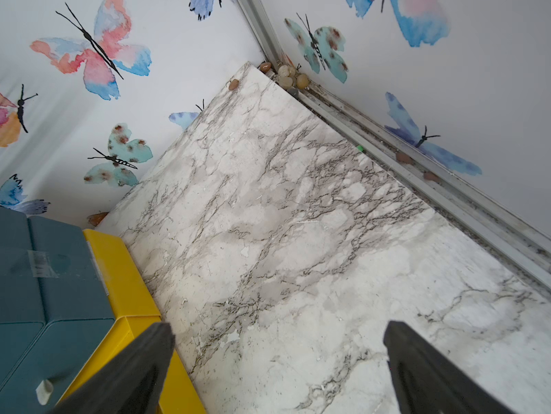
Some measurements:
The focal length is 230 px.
What's the depth of the spot at pixel x=228, y=235 in this frame? In cm, please. Use a full sentence.
The distance from the camera to the spot at pixel x=228, y=235 is 36.9 centimetres.
nearer the camera? the spot at pixel x=376, y=375 or the spot at pixel x=98, y=60
Use a full sentence.
Between the spot at pixel x=376, y=375 and the spot at pixel x=98, y=60, the one closer to the camera is the spot at pixel x=376, y=375.
I'm trying to figure out if the spot at pixel x=146, y=238 or the spot at pixel x=325, y=143 is closer to the camera. Which? Use a full sentence.
In this photo, of the spot at pixel x=146, y=238 and the spot at pixel x=325, y=143, the one closer to the camera is the spot at pixel x=325, y=143.
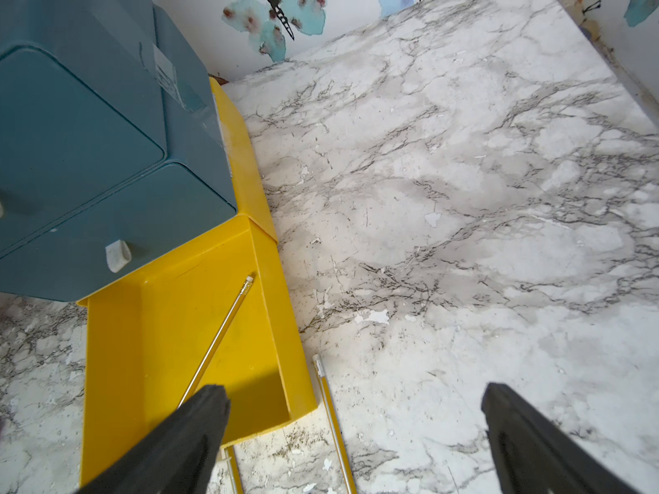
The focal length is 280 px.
What's the depth of the spot at pixel x=238, y=348 in this frame? In cm, please. Use a full sentence.
The distance from the camera to the spot at pixel x=238, y=348 is 29.0 centimetres.
nearer the camera? the spot at pixel x=536, y=144 or the spot at pixel x=352, y=467
Use a full sentence.
Between the spot at pixel x=536, y=144 and the spot at pixel x=352, y=467, the one closer to the camera is the spot at pixel x=352, y=467.
I'm trying to figure out if the spot at pixel x=25, y=108 or the spot at pixel x=440, y=467 is closer to the camera. Which? Use a full sentence.
In this photo, of the spot at pixel x=25, y=108 and the spot at pixel x=440, y=467, the one closer to the camera is the spot at pixel x=25, y=108.
